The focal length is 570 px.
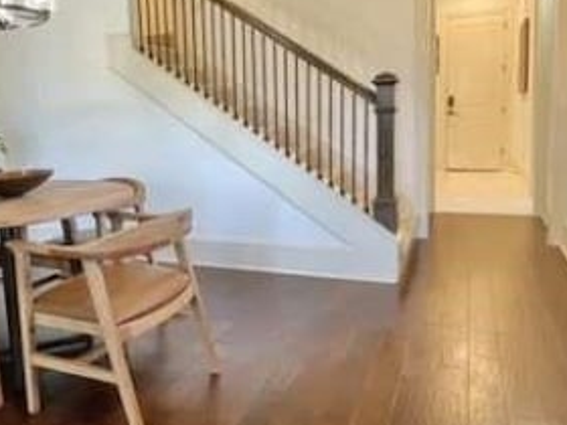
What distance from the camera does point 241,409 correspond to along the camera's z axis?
82.6 inches

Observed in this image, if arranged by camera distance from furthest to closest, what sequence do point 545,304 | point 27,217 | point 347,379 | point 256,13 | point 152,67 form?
point 256,13 > point 152,67 > point 545,304 > point 347,379 > point 27,217

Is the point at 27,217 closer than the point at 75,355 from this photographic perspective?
Yes

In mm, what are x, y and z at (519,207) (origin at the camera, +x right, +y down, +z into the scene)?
(2165, -70, 5667)

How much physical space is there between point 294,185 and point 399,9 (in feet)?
5.52

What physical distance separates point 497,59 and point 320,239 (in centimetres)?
527

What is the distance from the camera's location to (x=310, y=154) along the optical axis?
4285mm

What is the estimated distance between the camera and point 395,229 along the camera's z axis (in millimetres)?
3557

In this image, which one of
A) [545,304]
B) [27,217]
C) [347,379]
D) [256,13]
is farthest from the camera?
[256,13]

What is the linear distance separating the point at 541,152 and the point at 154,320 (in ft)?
14.2

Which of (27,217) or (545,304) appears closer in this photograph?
(27,217)

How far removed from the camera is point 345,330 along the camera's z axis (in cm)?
281

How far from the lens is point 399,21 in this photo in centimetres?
433

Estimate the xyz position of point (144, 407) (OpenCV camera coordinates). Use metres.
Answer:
(-0.52, 0.72, 2.11)

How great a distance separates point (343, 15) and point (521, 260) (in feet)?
7.22

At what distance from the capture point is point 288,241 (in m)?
3.76

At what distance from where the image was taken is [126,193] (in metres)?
2.39

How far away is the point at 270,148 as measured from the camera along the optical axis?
370 centimetres

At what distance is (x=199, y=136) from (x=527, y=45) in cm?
474

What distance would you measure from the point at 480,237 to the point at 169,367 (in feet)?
9.78

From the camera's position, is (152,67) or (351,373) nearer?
(351,373)

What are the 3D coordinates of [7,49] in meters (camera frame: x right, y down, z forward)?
(-2.18, -1.28, 4.19)

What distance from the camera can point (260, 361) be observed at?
2.49m
